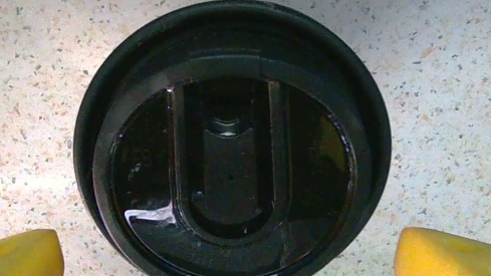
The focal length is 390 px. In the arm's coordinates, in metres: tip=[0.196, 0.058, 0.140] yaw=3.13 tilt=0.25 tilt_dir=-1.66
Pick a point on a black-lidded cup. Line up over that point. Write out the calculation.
Black-lidded cup: at (231, 149)
Spot straight below the gripper: (227, 230)
Gap right in the picture: about 0.002 m
Gap up in the picture: about 0.022 m
Picture right, in the arm's axes = (cos(yaw), sin(yaw)) = (cos(3.13), sin(3.13)) = (-1.000, 0.012)
Picture up, in the arm's axes = (-sin(yaw), cos(yaw)) = (-0.012, -1.000)
Move = gap right * picture right + gap up * picture up = 0.002 * (-1.000, 0.012) + 0.022 * (-0.012, -1.000) = (-0.002, -0.022) m
Goal = tip + move = (0.196, 0.058) + (-0.002, -0.022) = (0.194, 0.036) m
Distance to move = sqrt((-0.002)^2 + (-0.022)^2) = 0.022 m
Already lined up (within 0.02 m)? 0.022 >= 0.02, so no
